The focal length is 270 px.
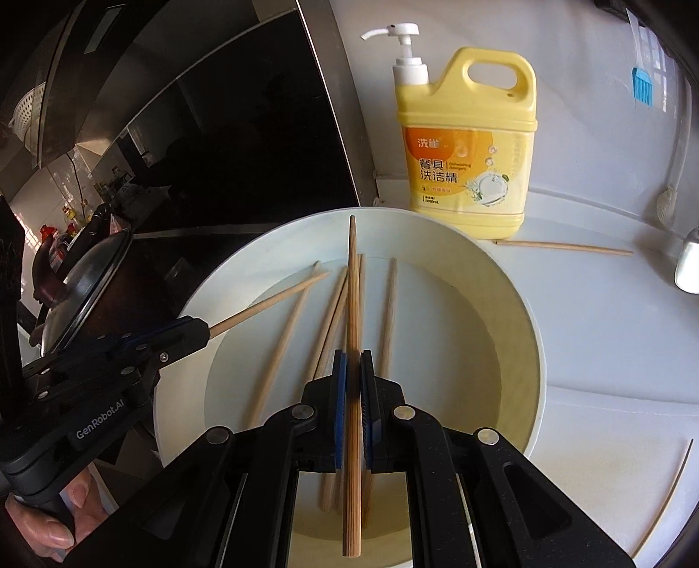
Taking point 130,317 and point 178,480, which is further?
point 130,317

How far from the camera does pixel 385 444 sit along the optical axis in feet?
0.230

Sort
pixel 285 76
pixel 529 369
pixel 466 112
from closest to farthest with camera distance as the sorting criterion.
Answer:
pixel 529 369
pixel 466 112
pixel 285 76

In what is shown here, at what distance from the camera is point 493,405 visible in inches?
6.43

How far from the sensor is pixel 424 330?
0.214 m

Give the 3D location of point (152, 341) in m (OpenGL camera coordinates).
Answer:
(-0.102, -0.022, -0.110)

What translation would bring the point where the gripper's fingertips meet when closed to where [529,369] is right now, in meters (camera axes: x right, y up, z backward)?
(0.105, -0.006, -0.001)

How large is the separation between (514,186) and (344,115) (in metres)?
0.198

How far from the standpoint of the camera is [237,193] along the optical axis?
373mm

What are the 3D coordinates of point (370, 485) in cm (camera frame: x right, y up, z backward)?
(1.3, -12.4, -14.7)

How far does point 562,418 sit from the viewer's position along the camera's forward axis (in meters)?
0.146

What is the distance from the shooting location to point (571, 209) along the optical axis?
10.18 inches

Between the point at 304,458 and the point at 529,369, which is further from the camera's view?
the point at 529,369

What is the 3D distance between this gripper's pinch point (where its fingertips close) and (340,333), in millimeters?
100

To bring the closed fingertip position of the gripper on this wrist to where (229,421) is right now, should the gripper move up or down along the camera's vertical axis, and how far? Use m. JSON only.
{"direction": "down", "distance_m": 0.071}

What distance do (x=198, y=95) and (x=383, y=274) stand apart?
338 mm

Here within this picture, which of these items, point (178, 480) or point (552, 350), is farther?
point (552, 350)

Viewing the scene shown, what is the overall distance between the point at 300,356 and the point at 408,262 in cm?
13.4

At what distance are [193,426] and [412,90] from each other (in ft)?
1.170

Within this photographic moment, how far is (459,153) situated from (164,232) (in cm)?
69.3

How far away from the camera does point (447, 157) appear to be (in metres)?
0.221

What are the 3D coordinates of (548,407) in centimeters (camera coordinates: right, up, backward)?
(15.5, -8.6, -15.6)

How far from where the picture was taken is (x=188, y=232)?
1.673ft

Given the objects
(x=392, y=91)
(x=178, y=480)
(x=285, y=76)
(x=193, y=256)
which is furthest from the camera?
(x=193, y=256)

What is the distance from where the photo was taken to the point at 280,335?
24.5 cm

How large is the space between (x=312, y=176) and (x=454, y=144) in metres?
0.176

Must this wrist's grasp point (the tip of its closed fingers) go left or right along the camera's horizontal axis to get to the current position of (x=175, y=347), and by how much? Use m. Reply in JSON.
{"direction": "left", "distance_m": 0.094}
